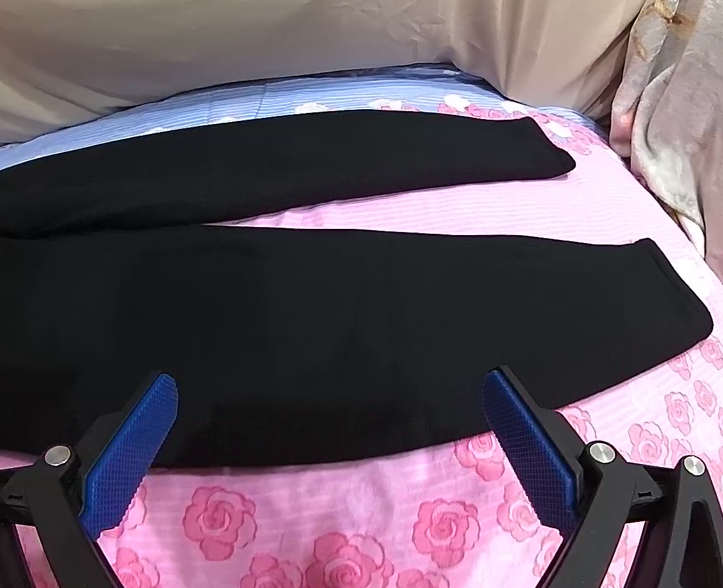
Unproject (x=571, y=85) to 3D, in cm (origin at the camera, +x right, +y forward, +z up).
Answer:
(32.3, 44.5, 30.1)

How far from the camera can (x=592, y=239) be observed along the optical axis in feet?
0.995

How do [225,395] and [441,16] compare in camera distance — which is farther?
[441,16]

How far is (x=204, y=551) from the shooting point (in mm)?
136

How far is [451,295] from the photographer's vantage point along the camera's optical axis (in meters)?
0.237

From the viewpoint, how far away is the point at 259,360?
0.200 metres

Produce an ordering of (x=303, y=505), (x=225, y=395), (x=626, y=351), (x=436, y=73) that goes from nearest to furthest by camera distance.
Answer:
(x=303, y=505) < (x=225, y=395) < (x=626, y=351) < (x=436, y=73)

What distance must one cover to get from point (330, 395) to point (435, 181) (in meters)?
0.218

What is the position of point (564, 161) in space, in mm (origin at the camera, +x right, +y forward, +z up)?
(226, 360, 140)

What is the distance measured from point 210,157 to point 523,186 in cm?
30.8

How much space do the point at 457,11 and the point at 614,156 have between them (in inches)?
11.25

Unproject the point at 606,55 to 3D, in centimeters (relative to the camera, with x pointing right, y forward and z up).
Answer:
(37.4, 39.6, 33.9)

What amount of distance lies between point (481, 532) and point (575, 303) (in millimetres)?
166

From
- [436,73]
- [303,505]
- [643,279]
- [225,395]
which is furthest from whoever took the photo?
[436,73]

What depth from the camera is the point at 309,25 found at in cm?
34.4

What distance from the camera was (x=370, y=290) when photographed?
0.235m

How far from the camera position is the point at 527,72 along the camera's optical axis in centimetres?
42.8

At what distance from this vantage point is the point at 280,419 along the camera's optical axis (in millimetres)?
181

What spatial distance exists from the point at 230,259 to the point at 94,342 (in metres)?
0.107

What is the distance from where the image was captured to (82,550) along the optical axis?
3.9 cm

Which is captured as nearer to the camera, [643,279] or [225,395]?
[225,395]

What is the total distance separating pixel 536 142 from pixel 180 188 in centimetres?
37.8
